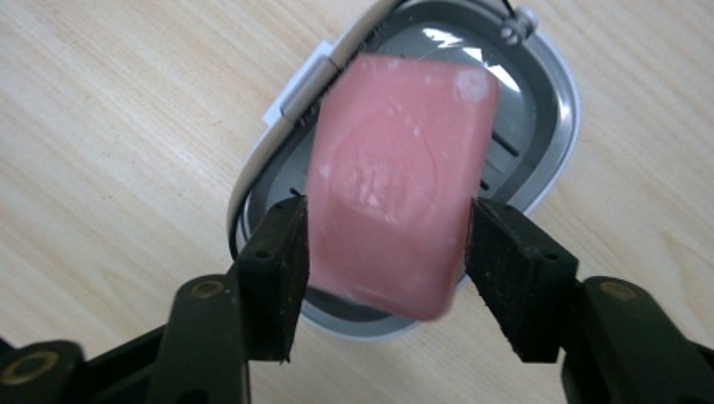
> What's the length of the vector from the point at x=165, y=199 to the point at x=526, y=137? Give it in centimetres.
Around 17.6 cm
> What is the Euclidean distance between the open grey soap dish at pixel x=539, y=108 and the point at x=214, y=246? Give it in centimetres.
Around 16.8 cm
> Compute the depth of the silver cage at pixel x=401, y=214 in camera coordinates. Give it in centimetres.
Silver cage not found
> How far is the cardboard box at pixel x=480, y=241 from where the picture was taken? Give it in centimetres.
Can't see any cardboard box
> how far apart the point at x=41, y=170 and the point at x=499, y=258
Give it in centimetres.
Around 21.5 cm
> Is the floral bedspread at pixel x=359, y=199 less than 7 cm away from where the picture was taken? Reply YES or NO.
Not in the image
